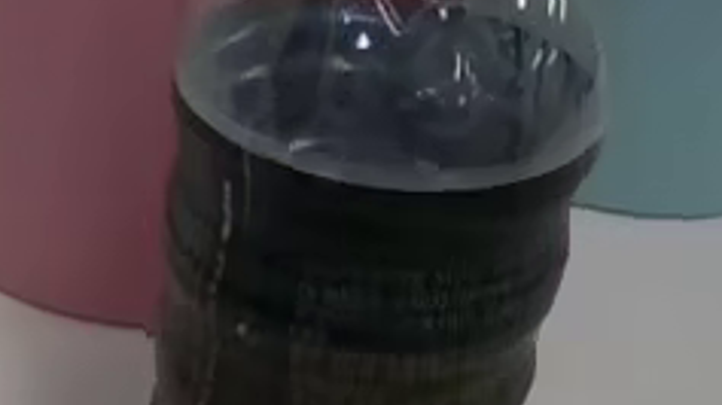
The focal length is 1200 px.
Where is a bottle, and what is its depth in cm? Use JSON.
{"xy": [391, 117], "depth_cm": 16.6}
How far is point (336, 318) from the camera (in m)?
0.18
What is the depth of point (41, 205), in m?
0.31
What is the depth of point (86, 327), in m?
0.32
